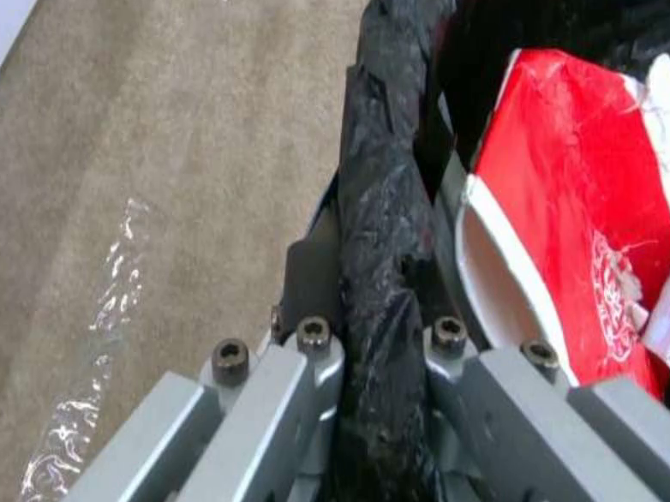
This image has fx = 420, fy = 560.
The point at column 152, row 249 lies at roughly 51.8 centimetres from the camera.
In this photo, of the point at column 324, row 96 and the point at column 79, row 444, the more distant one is the point at column 324, row 96.
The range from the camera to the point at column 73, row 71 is 56.2 centimetres.
